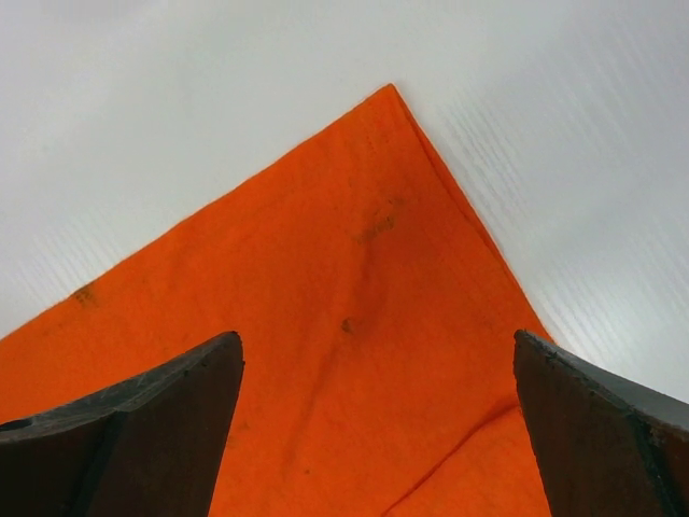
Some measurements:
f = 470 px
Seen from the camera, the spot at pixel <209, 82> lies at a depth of 8.7 in.
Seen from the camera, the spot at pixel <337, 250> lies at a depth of 8.7 in.
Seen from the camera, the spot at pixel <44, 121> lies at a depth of 9.3 in.
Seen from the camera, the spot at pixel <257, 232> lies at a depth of 8.9 in.
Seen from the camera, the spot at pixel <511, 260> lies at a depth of 8.2 in.
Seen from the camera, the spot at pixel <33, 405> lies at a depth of 10.0 in.
